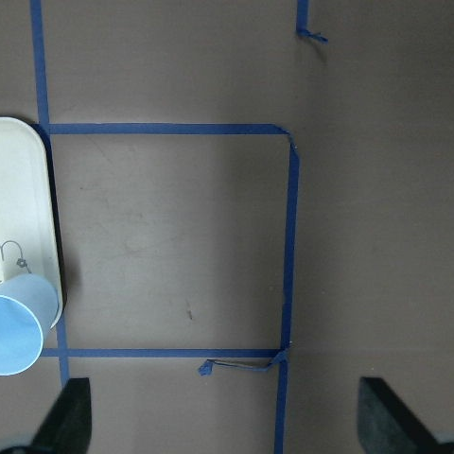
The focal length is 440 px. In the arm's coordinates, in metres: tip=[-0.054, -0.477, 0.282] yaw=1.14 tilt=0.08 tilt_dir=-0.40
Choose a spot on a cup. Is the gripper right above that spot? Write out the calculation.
Cup: pixel (1, 328)
Where the gripper would land: (207, 231)
Error right in the image ~ -0.204 m
Error up in the image ~ -0.087 m
Image right, in the arm's axes = (cos(yaw), sin(yaw)) = (cos(1.14), sin(1.14)) = (0.418, 0.909)
Image up, in the arm's axes = (-sin(yaw), cos(yaw)) = (-0.909, 0.418)
Move = error right * image right + error up * image up = -0.204 * (0.418, 0.909) + (-0.087) * (-0.909, 0.418) = (-0.006, -0.222) m
Goal = tip + move = (-0.054, -0.477) + (-0.006, -0.222) = (-0.060, -0.699) m
Distance to move = sqrt((-0.006)**2 + (-0.222)**2) = 0.222 m
Lined up (within 0.02 m)? 0.222 >= 0.02, so no
